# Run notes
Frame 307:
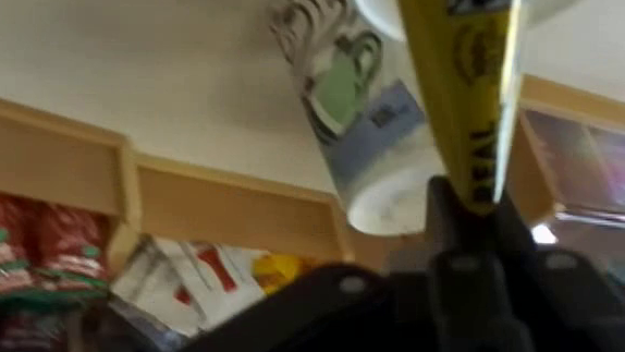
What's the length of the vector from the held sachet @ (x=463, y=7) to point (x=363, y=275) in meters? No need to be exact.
0.04 metres
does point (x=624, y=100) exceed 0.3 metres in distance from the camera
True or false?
True
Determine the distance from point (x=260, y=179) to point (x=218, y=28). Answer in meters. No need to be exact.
0.14 metres
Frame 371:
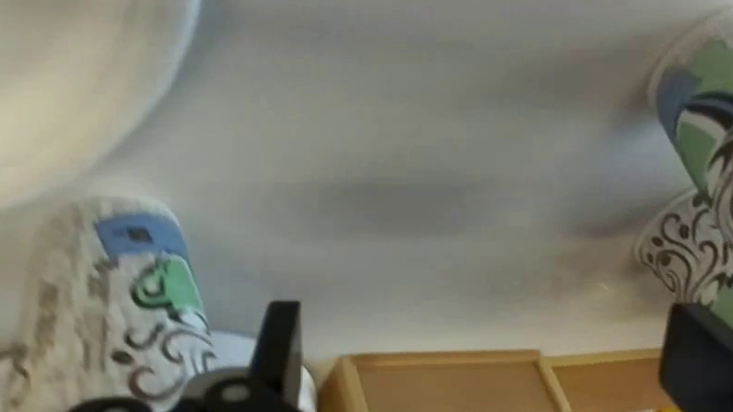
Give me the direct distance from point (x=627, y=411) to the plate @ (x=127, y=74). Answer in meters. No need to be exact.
0.41 metres
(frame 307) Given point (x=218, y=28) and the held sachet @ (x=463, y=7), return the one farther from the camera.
Point (x=218, y=28)
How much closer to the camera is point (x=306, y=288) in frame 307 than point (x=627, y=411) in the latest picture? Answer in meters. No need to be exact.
0.35 metres
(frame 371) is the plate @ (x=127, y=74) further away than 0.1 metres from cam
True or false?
True
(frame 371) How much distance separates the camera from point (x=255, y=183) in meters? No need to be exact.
0.29 metres
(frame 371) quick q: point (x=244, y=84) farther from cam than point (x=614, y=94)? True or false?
False
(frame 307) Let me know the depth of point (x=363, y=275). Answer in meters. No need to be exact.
0.12 metres
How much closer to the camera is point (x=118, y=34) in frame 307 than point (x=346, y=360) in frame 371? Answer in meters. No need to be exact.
0.06 metres
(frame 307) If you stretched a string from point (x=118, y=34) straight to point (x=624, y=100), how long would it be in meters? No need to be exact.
0.31 metres
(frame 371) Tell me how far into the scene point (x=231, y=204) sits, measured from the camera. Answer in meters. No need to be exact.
0.29 metres
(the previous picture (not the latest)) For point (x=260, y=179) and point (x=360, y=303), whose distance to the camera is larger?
Point (x=260, y=179)
